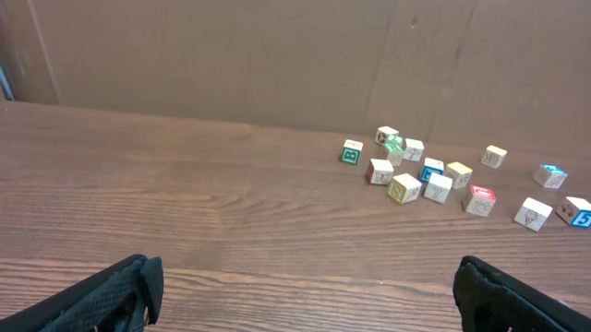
Question: What's the distance to the brown cardboard wall seen at (231,55) from the camera position in cm? No need to be exact.
Answer: about 57 cm

Question: Give me the range from the camera to the spot at pixel (138,120). In cm, please. No need to be exact.
Answer: about 57 cm

Question: Given the spot at pixel (437,220) and the spot at pixel (569,114), return the one closer to the camera.
Answer: the spot at pixel (437,220)

Question: Guess how far the spot at pixel (439,264) is from the lens. In cm, please. No need to be exact.
Answer: about 34 cm

Question: So how far away from us is the spot at pixel (323,190) in this picture in cm? No need to be exact.
Answer: about 44 cm

Question: What is the distance between the camera and the spot at pixel (200,119) in cm? No need to be exact.
Answer: about 61 cm

